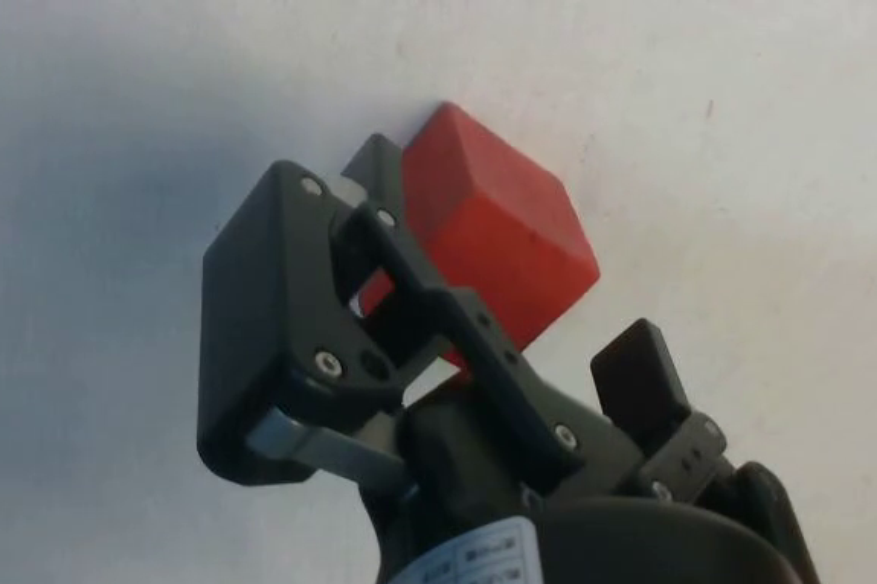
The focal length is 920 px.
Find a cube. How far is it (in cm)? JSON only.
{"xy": [504, 229], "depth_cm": 23.7}
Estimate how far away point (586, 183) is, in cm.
29.7
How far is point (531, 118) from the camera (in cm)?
28.0
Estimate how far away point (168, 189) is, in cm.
28.3
